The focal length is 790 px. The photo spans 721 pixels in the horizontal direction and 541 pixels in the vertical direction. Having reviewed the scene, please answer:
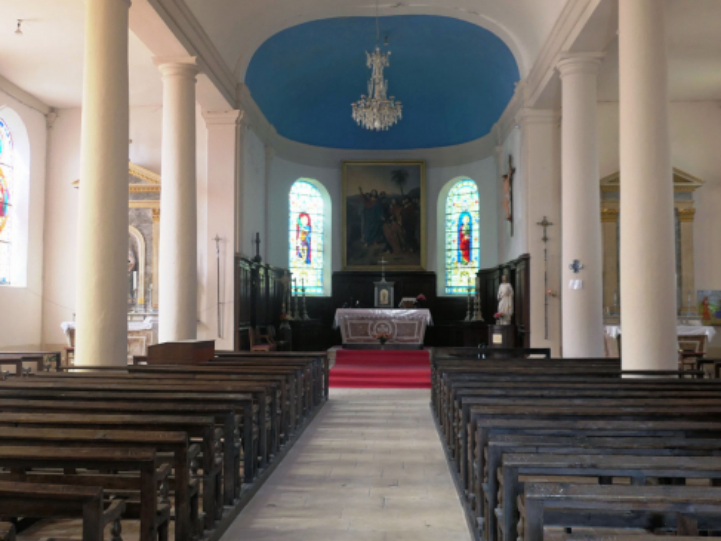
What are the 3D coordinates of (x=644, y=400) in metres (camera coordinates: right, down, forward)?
(1.92, 0.88, 5.24)

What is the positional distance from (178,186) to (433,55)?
8.60 metres

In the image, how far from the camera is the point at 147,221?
17.2 metres

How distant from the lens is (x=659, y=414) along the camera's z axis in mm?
4608

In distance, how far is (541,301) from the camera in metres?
14.8

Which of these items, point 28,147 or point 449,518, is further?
point 28,147

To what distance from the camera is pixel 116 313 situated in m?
9.02

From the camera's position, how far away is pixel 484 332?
743 inches

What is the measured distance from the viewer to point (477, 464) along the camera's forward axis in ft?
14.9

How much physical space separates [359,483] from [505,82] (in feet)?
42.3

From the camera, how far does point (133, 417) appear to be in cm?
449

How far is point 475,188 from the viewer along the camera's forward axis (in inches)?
834

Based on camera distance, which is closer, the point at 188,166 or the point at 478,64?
the point at 188,166

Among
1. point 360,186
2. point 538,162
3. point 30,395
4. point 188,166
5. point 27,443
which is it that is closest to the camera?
point 27,443

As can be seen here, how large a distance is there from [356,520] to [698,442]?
2354 millimetres

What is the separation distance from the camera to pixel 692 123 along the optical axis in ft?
55.4

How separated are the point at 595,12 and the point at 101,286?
6916 mm

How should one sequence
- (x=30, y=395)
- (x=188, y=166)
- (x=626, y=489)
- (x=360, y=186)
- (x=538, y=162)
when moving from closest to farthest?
(x=626, y=489) → (x=30, y=395) → (x=188, y=166) → (x=538, y=162) → (x=360, y=186)

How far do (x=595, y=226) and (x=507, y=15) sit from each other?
500cm

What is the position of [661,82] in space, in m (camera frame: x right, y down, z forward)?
(3.16, -1.98, 8.06)

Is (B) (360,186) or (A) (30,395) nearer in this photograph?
(A) (30,395)

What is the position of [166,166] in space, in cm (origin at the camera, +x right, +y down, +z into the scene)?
(-296, -159, 1217)

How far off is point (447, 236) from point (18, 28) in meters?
11.9
